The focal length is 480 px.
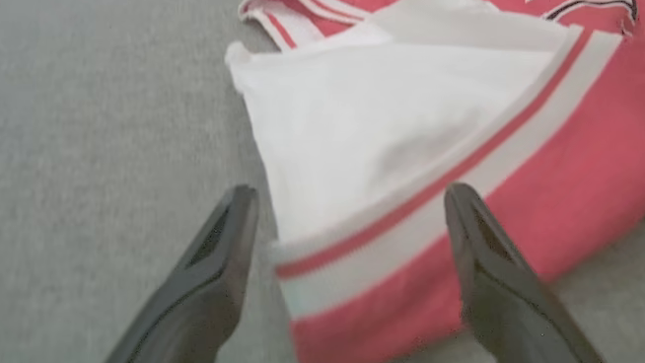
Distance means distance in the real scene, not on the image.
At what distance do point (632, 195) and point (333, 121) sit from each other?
0.284 feet

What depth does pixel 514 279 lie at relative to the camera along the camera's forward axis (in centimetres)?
7.7

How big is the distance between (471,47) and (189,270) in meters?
0.135

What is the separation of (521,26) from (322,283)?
0.416 ft

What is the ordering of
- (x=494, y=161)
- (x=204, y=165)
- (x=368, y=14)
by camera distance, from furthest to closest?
(x=368, y=14) > (x=204, y=165) > (x=494, y=161)

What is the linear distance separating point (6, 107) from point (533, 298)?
0.659 feet

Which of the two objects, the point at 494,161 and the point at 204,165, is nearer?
the point at 494,161

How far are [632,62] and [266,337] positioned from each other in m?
0.156

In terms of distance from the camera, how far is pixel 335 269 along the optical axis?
114 millimetres

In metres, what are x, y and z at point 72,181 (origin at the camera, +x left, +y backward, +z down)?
(0.081, -0.160, 0.000)

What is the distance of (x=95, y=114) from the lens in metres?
0.185

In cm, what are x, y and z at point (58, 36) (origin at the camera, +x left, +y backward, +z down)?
(12.7, -23.3, -7.0)

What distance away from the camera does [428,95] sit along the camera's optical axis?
5.97 inches

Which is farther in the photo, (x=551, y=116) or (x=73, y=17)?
(x=73, y=17)

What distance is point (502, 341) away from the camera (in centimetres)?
7.9

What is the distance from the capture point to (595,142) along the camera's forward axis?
0.140 meters

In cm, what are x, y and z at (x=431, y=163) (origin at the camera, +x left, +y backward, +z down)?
(-3.1, -13.5, -0.5)

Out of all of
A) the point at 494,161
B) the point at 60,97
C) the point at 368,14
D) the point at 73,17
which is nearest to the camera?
the point at 494,161

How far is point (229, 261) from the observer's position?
85 millimetres

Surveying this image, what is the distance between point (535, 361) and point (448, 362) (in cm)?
5.5

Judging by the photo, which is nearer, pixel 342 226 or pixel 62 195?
pixel 342 226

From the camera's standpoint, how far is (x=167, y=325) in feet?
0.236

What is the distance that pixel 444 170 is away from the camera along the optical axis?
0.429 feet
